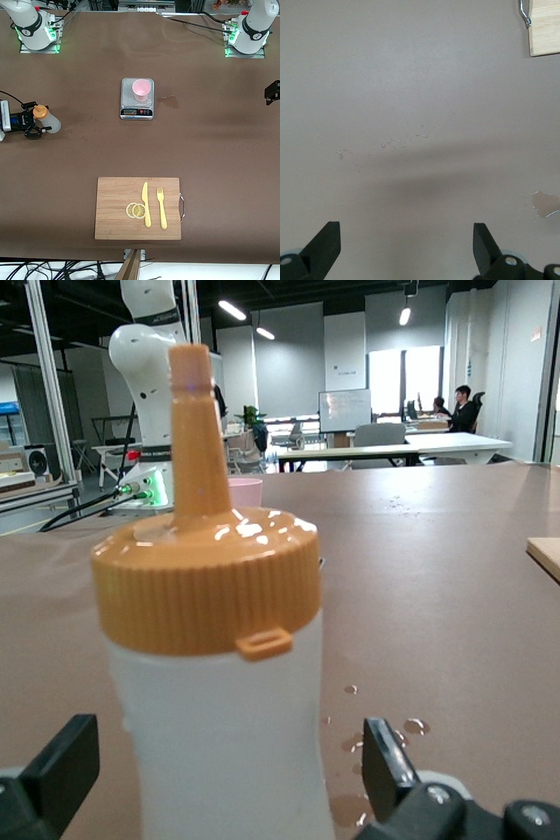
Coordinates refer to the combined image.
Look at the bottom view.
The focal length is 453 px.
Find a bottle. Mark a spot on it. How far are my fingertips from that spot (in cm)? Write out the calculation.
Where the fingertips would meet: pixel (234, 726), depth ≈ 16.4 cm
Bottle: pixel (220, 689), depth ≈ 8.0 cm
Ahead = object depth - fingertip depth = 8.0 - 16.4 = -8.4 cm
Right of the fingertips ≈ 0.3 cm
Down from the fingertips ≈ -3.7 cm
Distance = √(ahead² + right² + down²) = √((-8.4)² + 0.3² + (-3.7)²) = 9.2 cm
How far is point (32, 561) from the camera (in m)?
0.69
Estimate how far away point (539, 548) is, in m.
0.55
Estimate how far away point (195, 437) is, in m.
0.09
